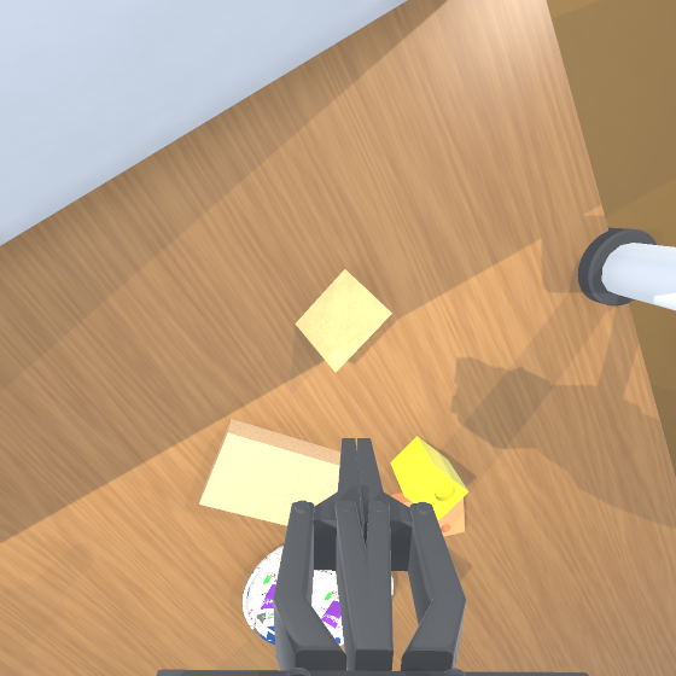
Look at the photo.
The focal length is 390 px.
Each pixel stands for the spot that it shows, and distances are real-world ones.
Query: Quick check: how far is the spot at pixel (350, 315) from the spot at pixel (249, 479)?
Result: 23.1 cm
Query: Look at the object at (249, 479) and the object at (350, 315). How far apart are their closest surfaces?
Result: 12.1 cm
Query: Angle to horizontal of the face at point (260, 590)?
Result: 30 degrees
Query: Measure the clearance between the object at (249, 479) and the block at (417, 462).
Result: 6.1 cm
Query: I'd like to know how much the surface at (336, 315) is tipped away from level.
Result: 50 degrees
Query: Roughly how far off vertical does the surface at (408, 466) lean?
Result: 0 degrees
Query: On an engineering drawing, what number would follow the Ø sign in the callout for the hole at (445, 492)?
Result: 2.6 cm
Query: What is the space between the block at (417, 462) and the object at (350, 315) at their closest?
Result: 17.0 cm
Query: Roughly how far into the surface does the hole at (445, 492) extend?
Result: 0.8 cm
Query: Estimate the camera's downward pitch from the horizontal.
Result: 70 degrees
